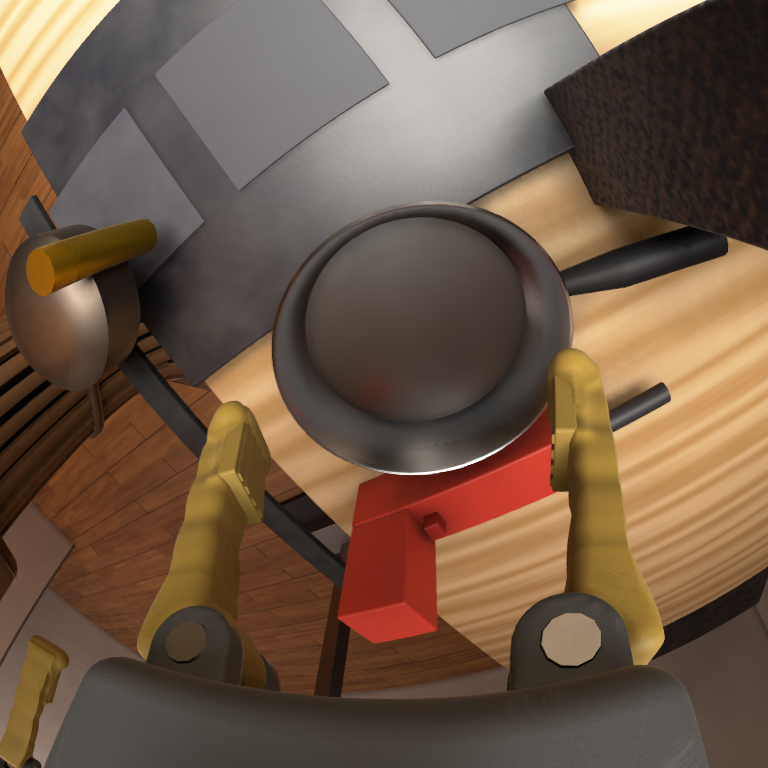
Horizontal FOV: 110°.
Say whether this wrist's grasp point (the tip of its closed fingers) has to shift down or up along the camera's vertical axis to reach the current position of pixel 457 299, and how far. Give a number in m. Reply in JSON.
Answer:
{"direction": "up", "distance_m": 0.061}

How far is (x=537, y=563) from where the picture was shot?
37.8 centimetres

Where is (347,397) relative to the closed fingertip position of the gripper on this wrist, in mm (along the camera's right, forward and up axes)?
(-30, 137, 0)

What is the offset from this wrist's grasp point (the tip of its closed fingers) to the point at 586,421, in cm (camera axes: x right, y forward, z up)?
(4.6, -4.4, 0.0)

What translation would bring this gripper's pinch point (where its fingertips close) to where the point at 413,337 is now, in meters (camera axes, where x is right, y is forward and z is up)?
(0.014, 0.117, 0.039)

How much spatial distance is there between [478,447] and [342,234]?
0.164 m

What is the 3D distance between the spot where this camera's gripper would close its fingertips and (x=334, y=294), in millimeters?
121

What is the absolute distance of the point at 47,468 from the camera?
0.467m

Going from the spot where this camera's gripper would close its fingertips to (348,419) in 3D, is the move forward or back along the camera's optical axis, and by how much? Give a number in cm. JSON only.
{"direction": "forward", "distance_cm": 13.3}

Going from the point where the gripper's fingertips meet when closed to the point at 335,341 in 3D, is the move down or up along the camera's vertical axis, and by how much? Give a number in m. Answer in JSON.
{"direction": "up", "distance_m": 0.036}

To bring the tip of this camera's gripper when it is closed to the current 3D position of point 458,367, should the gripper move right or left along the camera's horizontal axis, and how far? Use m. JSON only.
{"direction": "right", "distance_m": 0.045}

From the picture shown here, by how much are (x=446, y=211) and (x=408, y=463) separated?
0.161m

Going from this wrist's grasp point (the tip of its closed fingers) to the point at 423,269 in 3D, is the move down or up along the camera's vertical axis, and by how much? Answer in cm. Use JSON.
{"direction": "up", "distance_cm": 7.7}

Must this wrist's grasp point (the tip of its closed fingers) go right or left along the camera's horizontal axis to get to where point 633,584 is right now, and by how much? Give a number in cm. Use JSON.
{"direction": "right", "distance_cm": 3.6}

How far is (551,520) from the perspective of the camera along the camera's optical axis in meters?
0.345

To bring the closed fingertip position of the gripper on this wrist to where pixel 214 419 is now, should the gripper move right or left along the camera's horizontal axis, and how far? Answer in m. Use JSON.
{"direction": "left", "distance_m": 0.063}

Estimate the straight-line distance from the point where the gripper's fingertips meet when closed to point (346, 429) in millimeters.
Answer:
132

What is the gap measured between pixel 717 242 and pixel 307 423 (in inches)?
10.26

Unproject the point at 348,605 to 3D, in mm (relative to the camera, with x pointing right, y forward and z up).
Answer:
(-22, 225, -140)

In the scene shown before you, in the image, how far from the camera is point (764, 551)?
0.383 metres
